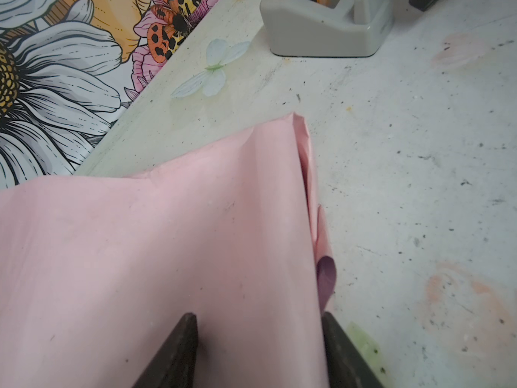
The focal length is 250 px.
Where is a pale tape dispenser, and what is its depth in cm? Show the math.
Position in the image: (326, 17)
Endpoints: (260, 10), (392, 12)
Apparent size = sqrt((392 - 260)**2 + (12 - 10)**2) = 132 px
Physical size ~ 12.0 cm
Distance = focal length * physical size / apparent size = 250 * 12.0 / 132 = 22.7 cm
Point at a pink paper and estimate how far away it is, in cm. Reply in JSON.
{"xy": [102, 256], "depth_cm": 11.8}
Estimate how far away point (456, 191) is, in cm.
14.8
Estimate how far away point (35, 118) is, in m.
0.34
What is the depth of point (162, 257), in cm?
11.5
